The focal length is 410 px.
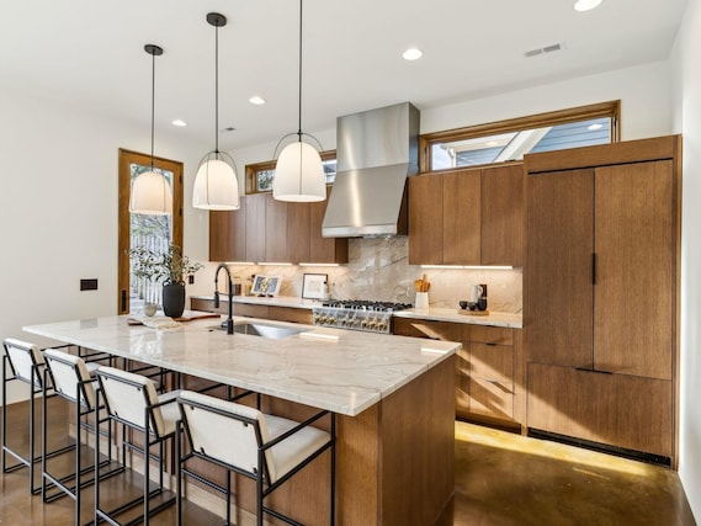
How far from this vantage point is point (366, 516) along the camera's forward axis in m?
1.69

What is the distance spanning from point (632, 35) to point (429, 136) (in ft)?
6.08

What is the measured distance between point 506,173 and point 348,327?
2067mm

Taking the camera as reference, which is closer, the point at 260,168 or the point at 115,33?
the point at 115,33

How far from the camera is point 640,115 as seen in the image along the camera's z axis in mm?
3236

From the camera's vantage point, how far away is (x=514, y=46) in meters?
2.95

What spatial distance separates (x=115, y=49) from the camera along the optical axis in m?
3.06

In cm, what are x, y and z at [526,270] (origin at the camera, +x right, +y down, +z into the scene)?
(139, 6, 318)

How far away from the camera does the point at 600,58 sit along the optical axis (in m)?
3.12

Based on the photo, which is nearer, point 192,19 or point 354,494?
point 354,494

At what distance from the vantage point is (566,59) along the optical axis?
315 cm

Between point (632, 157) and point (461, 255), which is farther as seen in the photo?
point (461, 255)

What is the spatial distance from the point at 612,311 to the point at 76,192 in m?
5.05

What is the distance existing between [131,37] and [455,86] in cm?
261

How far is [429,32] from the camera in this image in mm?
2802

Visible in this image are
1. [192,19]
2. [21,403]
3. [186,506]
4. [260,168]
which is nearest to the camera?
[186,506]

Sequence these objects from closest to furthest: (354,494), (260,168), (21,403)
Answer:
(354,494)
(21,403)
(260,168)

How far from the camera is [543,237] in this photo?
3.11 m

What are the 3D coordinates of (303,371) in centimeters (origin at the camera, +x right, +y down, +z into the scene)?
(-21, 48, 181)

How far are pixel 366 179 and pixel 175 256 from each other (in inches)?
80.9

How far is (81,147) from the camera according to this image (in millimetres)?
4333

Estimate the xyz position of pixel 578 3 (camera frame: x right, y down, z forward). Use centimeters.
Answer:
(138, -157, 245)

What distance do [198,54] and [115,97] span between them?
1409mm
